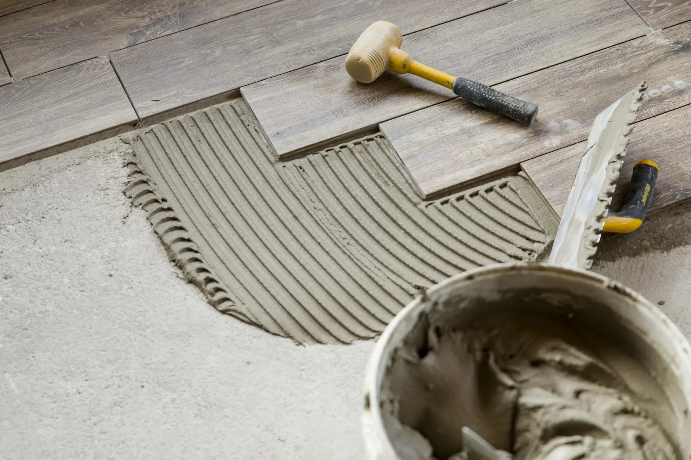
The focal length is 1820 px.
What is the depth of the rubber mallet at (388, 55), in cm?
296.6
